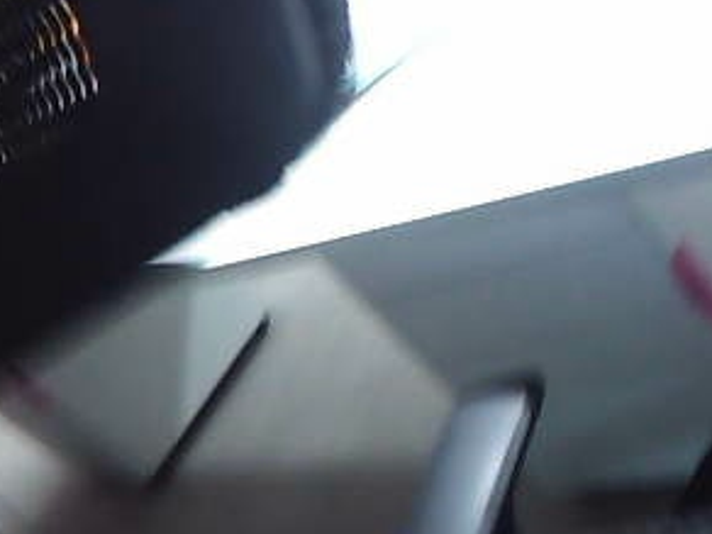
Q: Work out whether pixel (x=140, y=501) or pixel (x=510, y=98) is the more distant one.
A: pixel (x=140, y=501)
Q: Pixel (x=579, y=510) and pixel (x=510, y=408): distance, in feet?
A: roughly 3.0 ft
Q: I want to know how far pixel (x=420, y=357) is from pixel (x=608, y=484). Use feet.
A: roughly 1.2 ft
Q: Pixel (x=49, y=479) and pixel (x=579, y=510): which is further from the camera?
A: pixel (x=49, y=479)
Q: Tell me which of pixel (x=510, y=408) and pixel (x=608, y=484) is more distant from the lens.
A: pixel (x=608, y=484)
